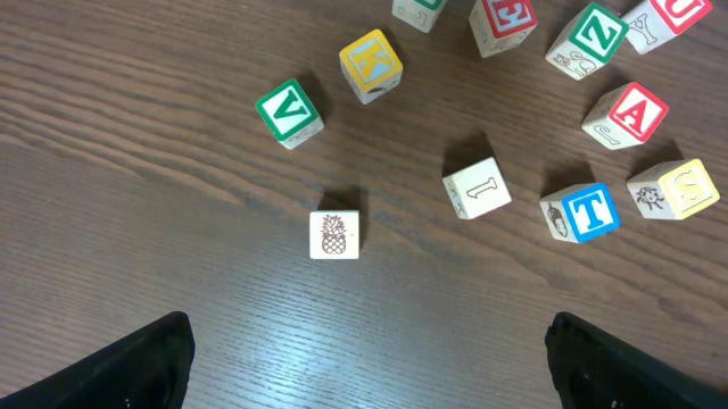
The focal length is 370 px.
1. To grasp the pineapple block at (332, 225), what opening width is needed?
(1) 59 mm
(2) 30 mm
2
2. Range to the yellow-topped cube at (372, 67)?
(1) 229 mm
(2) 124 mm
1
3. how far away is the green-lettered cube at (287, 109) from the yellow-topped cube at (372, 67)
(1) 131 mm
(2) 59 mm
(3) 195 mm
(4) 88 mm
2
